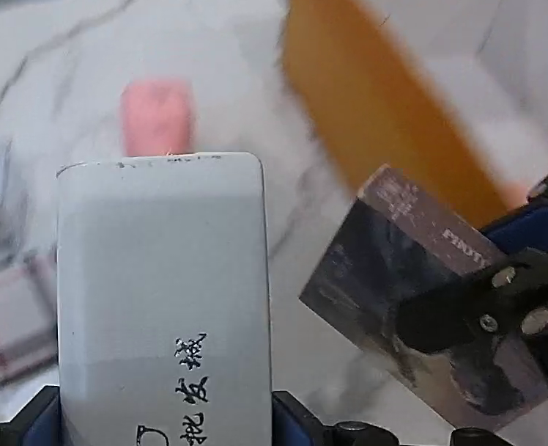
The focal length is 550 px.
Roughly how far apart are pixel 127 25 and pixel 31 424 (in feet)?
1.328

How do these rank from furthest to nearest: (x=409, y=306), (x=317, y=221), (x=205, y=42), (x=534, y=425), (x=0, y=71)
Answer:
(x=205, y=42)
(x=0, y=71)
(x=317, y=221)
(x=534, y=425)
(x=409, y=306)

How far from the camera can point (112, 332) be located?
0.129m

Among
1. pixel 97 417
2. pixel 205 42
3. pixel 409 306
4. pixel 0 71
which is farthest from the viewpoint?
pixel 205 42

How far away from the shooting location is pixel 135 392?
12.7 cm

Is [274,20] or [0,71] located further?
[274,20]

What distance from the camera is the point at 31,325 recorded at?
24.4cm

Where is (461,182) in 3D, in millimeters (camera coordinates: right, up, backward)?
(85, 19, -237)

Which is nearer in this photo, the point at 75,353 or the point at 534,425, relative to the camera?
the point at 75,353

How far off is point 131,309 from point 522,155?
0.376 m

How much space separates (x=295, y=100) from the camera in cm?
40.1

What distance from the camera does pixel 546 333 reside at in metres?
0.099

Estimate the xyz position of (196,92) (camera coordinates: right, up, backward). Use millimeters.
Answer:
(-55, 97, -393)

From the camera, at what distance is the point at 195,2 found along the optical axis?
1.547ft

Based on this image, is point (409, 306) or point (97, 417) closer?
point (97, 417)

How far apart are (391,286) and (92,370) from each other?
0.094 m

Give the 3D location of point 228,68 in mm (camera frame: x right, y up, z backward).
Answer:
(-32, 120, -416)

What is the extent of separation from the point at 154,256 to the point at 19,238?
0.201 metres

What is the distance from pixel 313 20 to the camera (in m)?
0.342

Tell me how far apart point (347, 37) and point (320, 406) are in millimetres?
204

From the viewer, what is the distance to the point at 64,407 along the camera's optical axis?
0.412 feet

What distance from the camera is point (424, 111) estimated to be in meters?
0.252

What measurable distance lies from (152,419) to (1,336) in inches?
6.03
